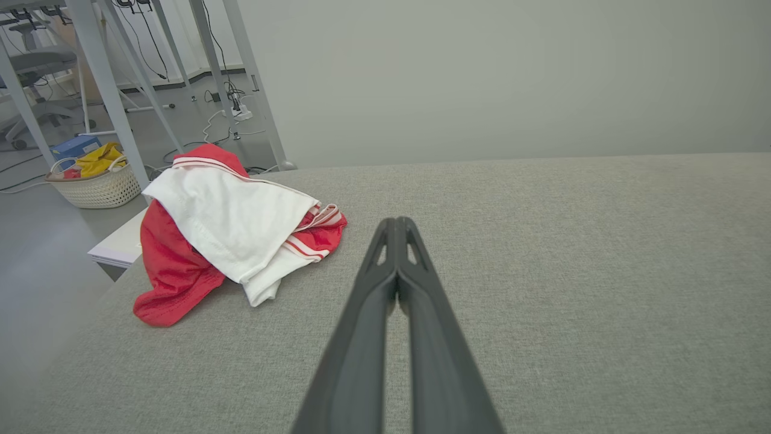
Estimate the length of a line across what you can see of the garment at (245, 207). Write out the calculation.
True size ≈ 17.0 cm
Opposite edges: (189, 152), (304, 265)
Size in pixels = √((304 − 189)² + (265 − 152)²) = 161 px
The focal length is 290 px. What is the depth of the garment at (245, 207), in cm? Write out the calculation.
Depth = focal length × true size / size in pixels = 290 × 17.0 / 161 = 30.6 cm
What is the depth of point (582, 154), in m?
0.651
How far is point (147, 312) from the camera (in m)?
0.255
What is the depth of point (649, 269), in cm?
25.2
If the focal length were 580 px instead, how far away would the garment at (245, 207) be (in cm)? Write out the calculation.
Depth = focal length × true size / size in pixels = 580 × 17.0 / 161 = 61.2 cm
